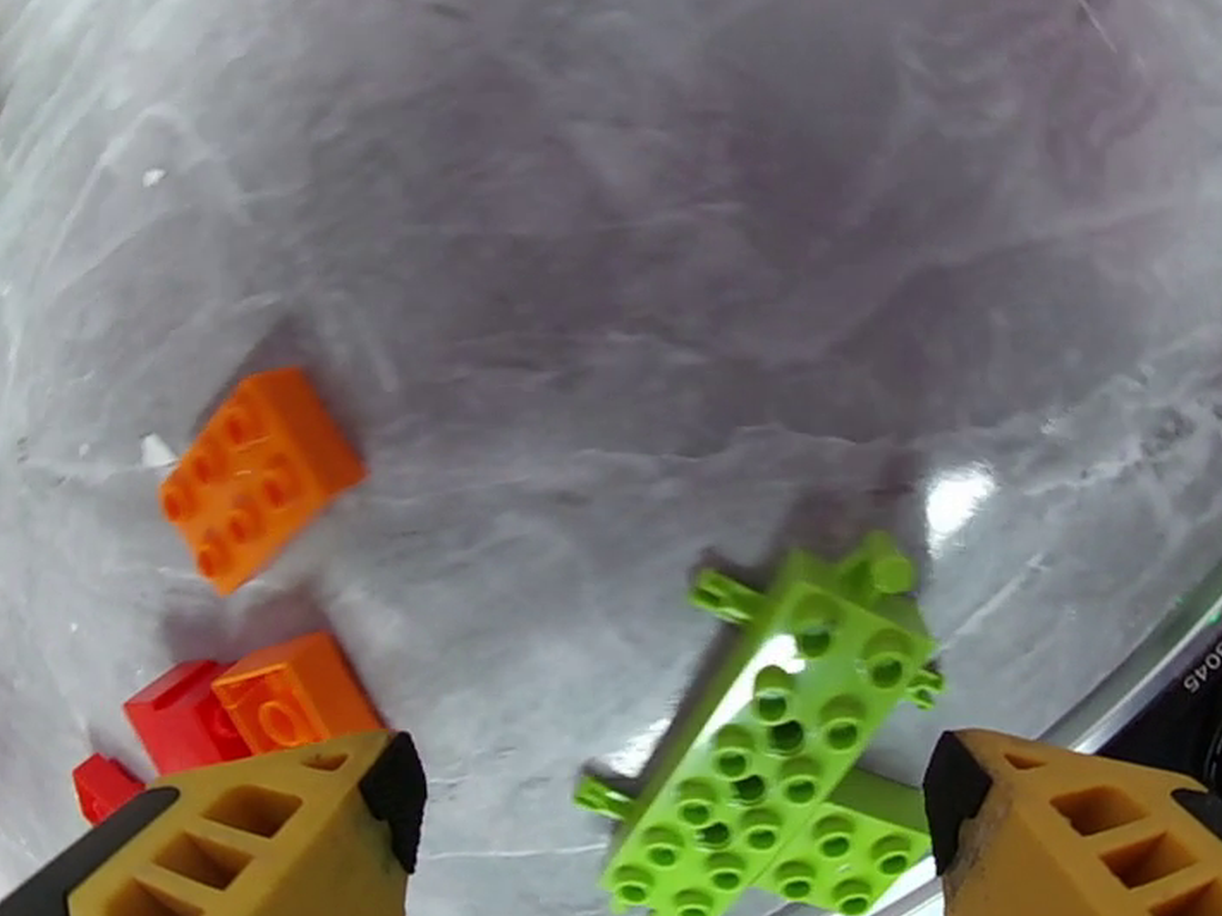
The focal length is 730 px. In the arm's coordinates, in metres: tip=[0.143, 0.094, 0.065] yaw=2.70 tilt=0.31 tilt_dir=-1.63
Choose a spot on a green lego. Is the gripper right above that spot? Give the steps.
Green lego: pixel (788, 732)
Going straight down, the gripper lands at: (711, 611)
Gap right in the image ≈ 0.016 m
Gap up in the image ≈ -0.023 m
Image right, in the arm's axes = (cos(yaw), sin(yaw)) = (cos(2.70), sin(2.70)) = (-0.904, 0.427)
Image up, in the arm's axes = (-sin(yaw), cos(yaw)) = (-0.427, -0.904)
Move = gap right * image right + gap up * image up = 0.016 * (-0.904, 0.427) + (-0.023) * (-0.427, -0.904) = (-0.005, 0.028) m
Goal = tip + move = (0.143, 0.094) + (-0.005, 0.028) = (0.138, 0.122) m
Length of the move = sqrt((-0.005)^2 + 0.028^2) = 0.028 m
Lined up (within 0.02 m)? 0.028 >= 0.02, so no
